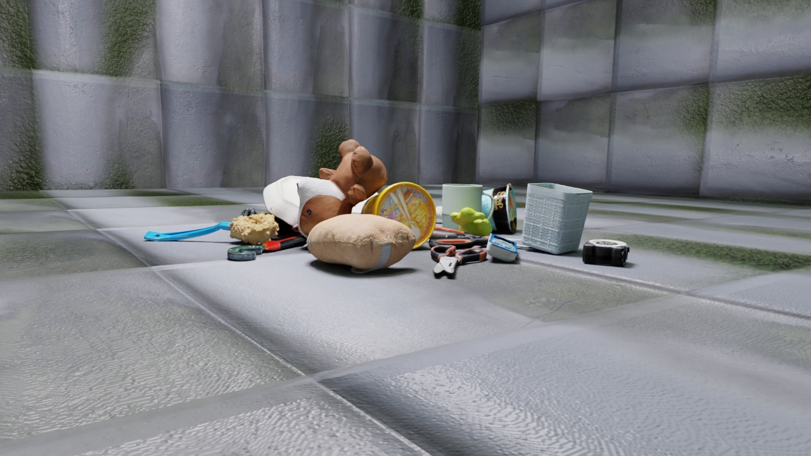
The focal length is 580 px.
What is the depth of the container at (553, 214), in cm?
103.0
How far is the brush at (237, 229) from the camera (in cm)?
107.5
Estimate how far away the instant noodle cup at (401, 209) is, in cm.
105.9
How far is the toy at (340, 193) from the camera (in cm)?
101.8
